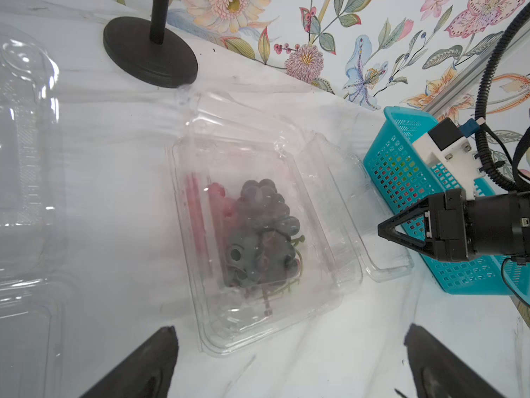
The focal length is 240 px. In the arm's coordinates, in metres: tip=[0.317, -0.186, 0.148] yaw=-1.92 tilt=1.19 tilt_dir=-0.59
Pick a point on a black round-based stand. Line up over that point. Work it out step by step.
Black round-based stand: at (144, 47)
Where the gripper would land: (206, 371)
Gap right in the picture ≈ -0.154 m
Gap up in the picture ≈ 0.314 m
Picture right, in the arm's axes = (cos(yaw), sin(yaw)) = (cos(-1.92), sin(-1.92)) = (-0.342, -0.940)
Picture up, in the arm's axes = (-sin(yaw), cos(yaw)) = (0.940, -0.342)
Move = gap right · picture right + gap up · picture up = -0.154 · (-0.342, -0.940) + 0.314 · (0.940, -0.342) = (0.348, 0.037) m
Goal = tip + move = (0.317, -0.186) + (0.348, 0.037) = (0.665, -0.149) m
Length of the move = √(0.348² + 0.037²) = 0.350 m
Lined up to begin with (within 0.02 m)? 0.350 ≥ 0.02, so no
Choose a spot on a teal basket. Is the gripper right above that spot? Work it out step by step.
Teal basket: at (402, 177)
Where the gripper would land: (206, 371)
Gap right in the picture ≈ 0.263 m
Gap up in the picture ≈ 0.272 m
Picture right, in the arm's axes = (cos(yaw), sin(yaw)) = (cos(-1.92), sin(-1.92)) = (-0.342, -0.940)
Picture up, in the arm's axes = (-sin(yaw), cos(yaw)) = (0.940, -0.342)
Move = gap right · picture right + gap up · picture up = 0.263 · (-0.342, -0.940) + 0.272 · (0.940, -0.342) = (0.166, -0.340) m
Goal = tip + move = (0.317, -0.186) + (0.166, -0.340) = (0.483, -0.526) m
Length of the move = √(0.166² + (-0.340)²) = 0.378 m
Lined up (within 0.02 m)? 0.378 ≥ 0.02, so no
